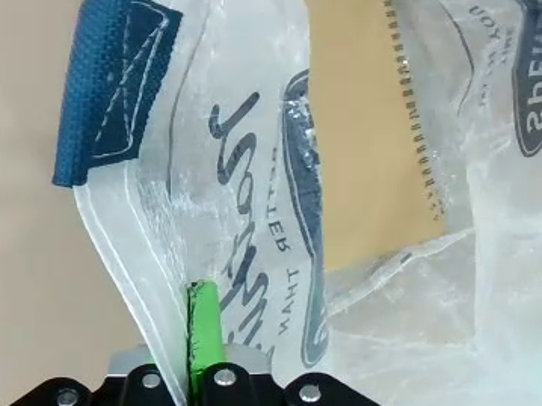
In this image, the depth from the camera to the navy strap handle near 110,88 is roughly 10.0 centimeters.
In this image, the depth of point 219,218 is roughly 16.8 centimeters.
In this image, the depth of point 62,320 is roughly 35.7 centimeters.
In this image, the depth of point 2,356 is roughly 35.0 centimeters.
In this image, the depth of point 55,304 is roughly 35.5 centimeters.
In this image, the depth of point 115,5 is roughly 9.3 centimeters.
